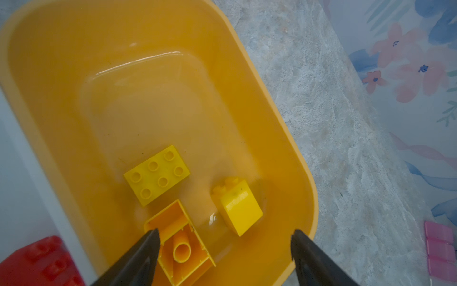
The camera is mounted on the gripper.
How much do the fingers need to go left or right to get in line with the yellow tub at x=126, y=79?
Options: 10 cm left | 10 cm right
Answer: 10 cm left
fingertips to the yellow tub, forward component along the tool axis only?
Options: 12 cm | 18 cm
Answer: 12 cm
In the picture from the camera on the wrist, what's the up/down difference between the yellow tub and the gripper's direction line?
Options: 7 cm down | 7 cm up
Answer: 7 cm up
